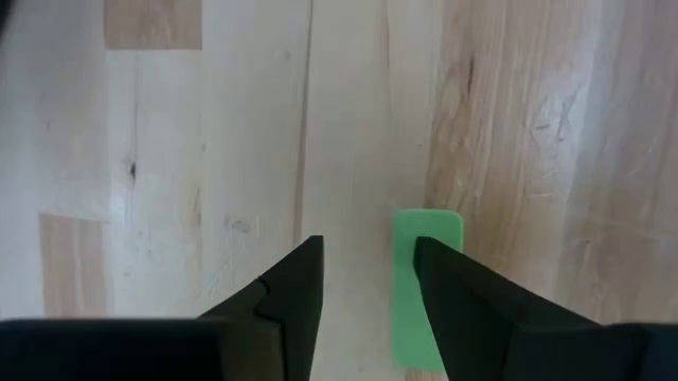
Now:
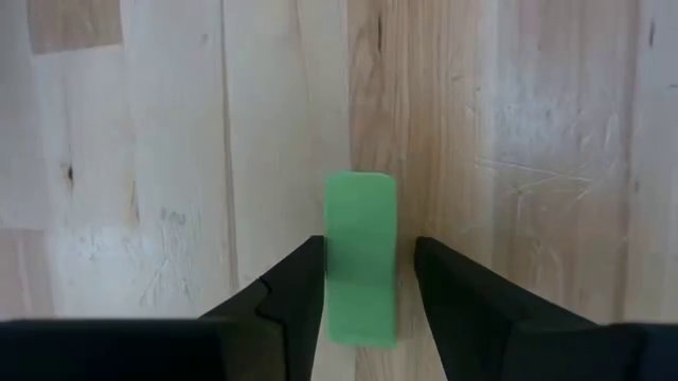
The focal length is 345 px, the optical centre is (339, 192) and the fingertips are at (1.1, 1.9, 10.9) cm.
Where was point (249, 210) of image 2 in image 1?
[317, 228]
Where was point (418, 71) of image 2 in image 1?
[504, 115]
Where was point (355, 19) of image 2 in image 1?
[447, 57]
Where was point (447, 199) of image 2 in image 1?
[515, 241]
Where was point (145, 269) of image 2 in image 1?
[203, 270]
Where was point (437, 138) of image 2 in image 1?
[513, 181]
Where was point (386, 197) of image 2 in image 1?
[453, 233]
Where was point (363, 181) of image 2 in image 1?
[431, 217]
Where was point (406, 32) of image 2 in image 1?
[498, 74]
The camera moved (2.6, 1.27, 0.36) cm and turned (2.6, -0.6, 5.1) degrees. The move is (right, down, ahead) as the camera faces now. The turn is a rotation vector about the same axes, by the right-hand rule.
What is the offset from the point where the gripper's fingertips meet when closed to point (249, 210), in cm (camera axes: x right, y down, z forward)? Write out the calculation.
Same point in image 1: (317, 228)
Lens distortion: small
Corrected for the turn = (317, 228) rotated by (-2.6, 0.6, -5.1) degrees = (325, 246)
Parallax in x = 325 - 249 = 76 px
Pixels from centre = 325 - 339 = -14 px
Depth = (focal length * move right - pixels from centre * move ahead) / parallax = (345 * 2.6 - (-14) * 0.36) / 76 = (897 - (-5.04)) / 76 = 902.04 / 76 = 11.9 cm
Right of the camera = (x - centre x) * depth / focal length = (249 - 339) * 11.9 / 345 = -3.1 cm
Down from the camera = (y - centre y) * depth / focal length = (210 - 192) * 11.9 / 345 = 0.6 cm
From the fingertips = (right, down, depth) - fingertips = (-3.1, 0.6, 11.9) - (1.1, 1.9, 10.9) = (-4.2, -1.3, 1.0) cm
Between the fingers? maybe
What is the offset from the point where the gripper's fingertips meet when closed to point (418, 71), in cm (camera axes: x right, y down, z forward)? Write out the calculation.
Same point in image 1: (504, 115)
Lens distortion: small
Corrected for the turn = (504, 115) rotated by (-2.6, 0.6, -5.1) degrees = (500, 117)
Parallax in x = 500 - 418 = 82 px
Pixels from centre = 500 - 339 = 161 px
Depth = (focal length * move right - pixels from centre * move ahead) / parallax = (345 * 2.6 - 161 * 0.36) / 82 = (897 - 57.96) / 82 = 839.04 / 82 = 10.2 cm
Right of the camera = (x - centre x) * depth / focal length = (418 - 339) * 10.2 / 345 = 2.3 cm
Down from the camera = (y - centre y) * depth / focal length = (71 - 192) * 10.2 / 345 = -3.6 cm
From the fingertips = (right, down, depth) - fingertips = (2.3, -3.6, 10.2) - (1.1, 1.9, 10.9) = (1.2, -5.5, -0.7) cm
Between the fingers? no
